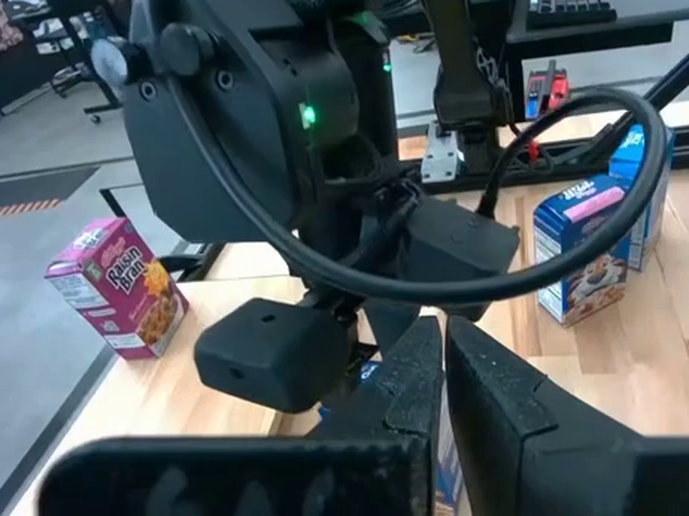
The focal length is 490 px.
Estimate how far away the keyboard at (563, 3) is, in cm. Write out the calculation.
True size ≈ 14.1 cm
Opposite edges: (530, 3), (609, 3)
Apparent size = 609 - 530 = 79 px
Depth = focal length * true size / apparent size = 490 * 14.1 / 79 = 87.5 cm
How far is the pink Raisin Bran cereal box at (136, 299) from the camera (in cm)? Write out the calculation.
True size ≈ 12.6 cm
Opposite edges: (77, 240), (171, 335)
Apparent size = sqrt((171 - 77)^2 + (335 - 240)^2) = 134 px
Depth = focal length * true size / apparent size = 490 * 12.6 / 134 = 46.1 cm
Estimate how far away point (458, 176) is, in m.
0.655
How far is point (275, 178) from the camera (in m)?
0.147
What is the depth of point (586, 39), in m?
0.892
